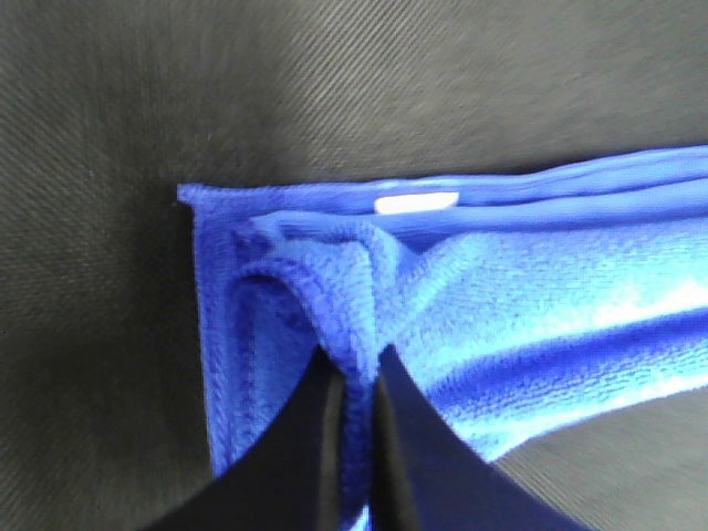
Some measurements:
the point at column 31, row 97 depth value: 5.1 inches
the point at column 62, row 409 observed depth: 5.4 inches
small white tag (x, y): column 417, row 201
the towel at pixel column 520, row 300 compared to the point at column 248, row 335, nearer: the point at column 248, row 335
